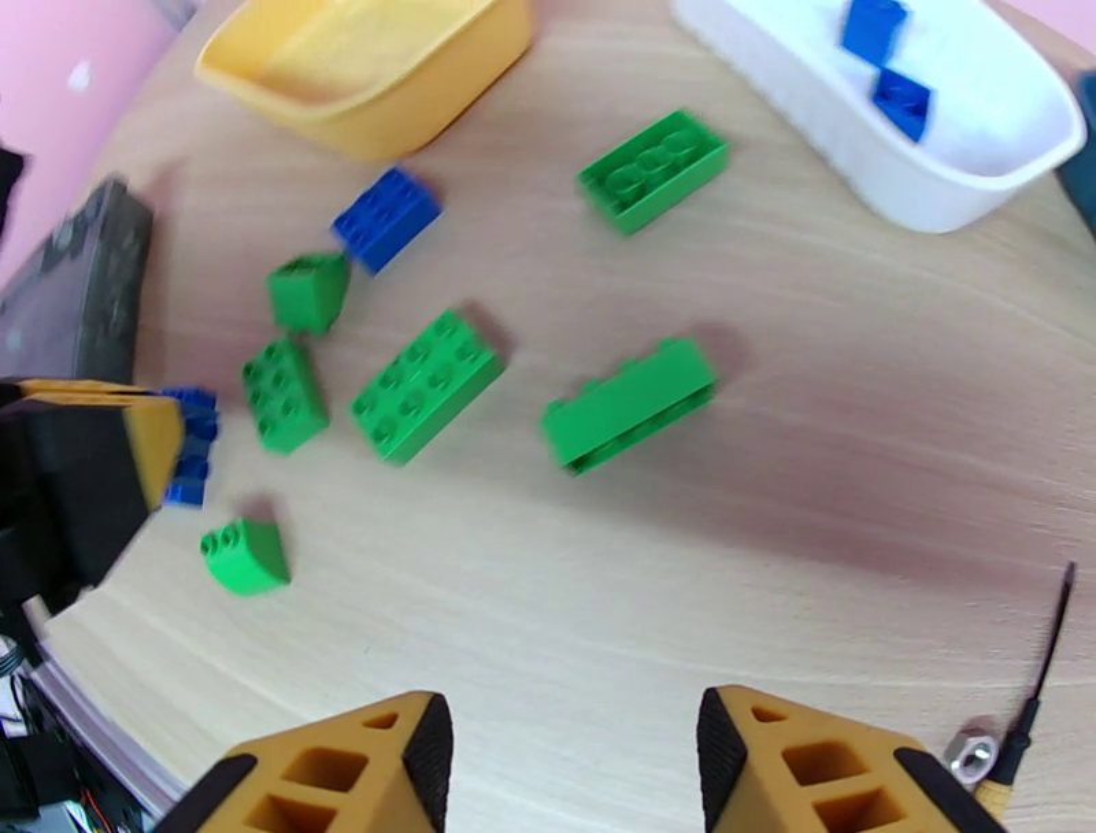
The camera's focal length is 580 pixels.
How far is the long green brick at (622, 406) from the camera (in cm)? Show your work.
Real span ≈ 6.4 cm
Edge pixels: (549, 448), (707, 360)
Apparent span = sqrt((707 - 549)^2 + (448 - 360)^2) = 181 px
Distance = focal length * real span / apparent span = 580 * 6.4 / 181 = 20.5 cm
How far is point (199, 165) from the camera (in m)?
0.329
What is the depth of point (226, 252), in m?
0.299
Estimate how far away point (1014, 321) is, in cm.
20.7
